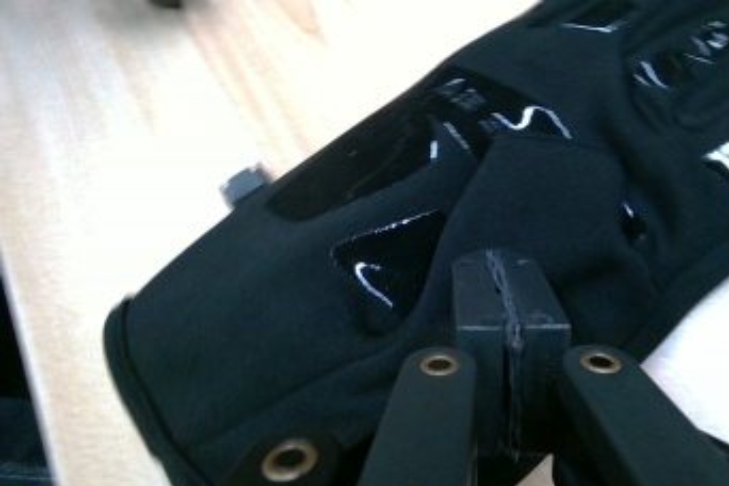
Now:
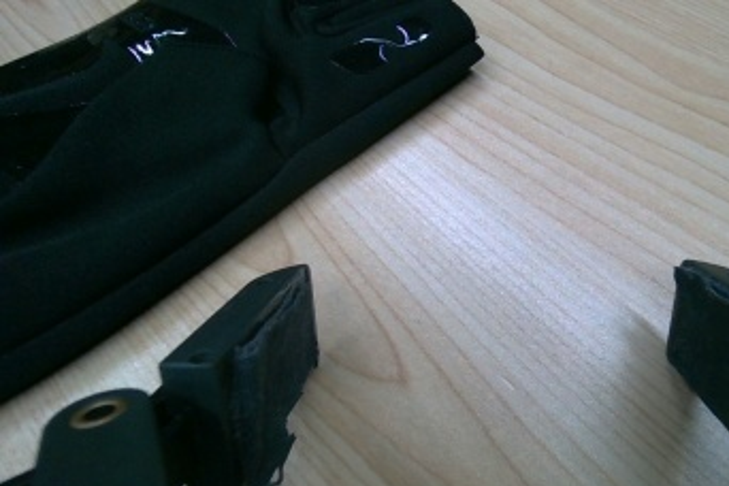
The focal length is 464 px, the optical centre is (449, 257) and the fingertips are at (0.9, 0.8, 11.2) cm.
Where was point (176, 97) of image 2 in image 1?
[531, 206]
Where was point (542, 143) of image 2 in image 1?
out of view
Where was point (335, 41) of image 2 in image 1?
[706, 138]
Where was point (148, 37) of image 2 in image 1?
[478, 120]
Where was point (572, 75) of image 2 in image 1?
out of view
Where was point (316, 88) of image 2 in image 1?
[692, 203]
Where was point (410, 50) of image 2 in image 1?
out of view
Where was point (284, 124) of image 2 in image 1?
[650, 244]
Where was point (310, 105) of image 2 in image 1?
[685, 224]
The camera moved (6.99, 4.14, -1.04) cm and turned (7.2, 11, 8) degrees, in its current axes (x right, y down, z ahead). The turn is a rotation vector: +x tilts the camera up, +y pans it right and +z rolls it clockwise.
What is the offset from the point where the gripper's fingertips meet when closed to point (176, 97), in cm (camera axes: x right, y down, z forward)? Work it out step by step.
In image 1: (531, 206)
Lens distortion: small
Corrected for the turn = (531, 206) rotated by (-7.2, -11, -8) degrees = (437, 260)
Parallax in x = 437 - 176 = 261 px
Pixels from centre = 437 - 449 = -12 px
Depth = (focal length × move right - pixels from centre × move ahead) / parallax = (464 × 6.99 - (-12) × (-1.04)) / 261 = (3243.36 - 12.48) / 261 = 3230.88 / 261 = 12.4 cm
Right of the camera = (x - centre x) × depth / focal length = (176 - 449) × 12.4 / 464 = -7.3 cm
Down from the camera = (y - centre y) × depth / focal length = (97 - 257) × 12.4 / 464 = -4.3 cm
Offset = (right, down, depth) - fingertips = (-7.3, -4.3, 12.4) - (0.9, 0.8, 11.2) = (-8.2, -5.1, 1.2) cm
Is that point where the fingertips would close? no
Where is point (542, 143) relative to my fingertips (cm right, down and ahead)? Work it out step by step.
In image 1: out of view, so can't triangulate
Estimated depth ≈ 13.3 cm
Right of the camera = (x - centre x) × depth / focal length = (542 - 449) × 13.3 / 464 = 2.7 cm
Down from the camera = (y - centre y) × depth / focal length = (143 - 257) × 13.3 / 464 = -3.3 cm
Offset = (right, down, depth) - fingertips = (2.7, -3.3, 13.3) - (0.9, 0.8, 11.2) = (1.8, -4.1, 2.1) cm
Is that point where the fingertips would close? no
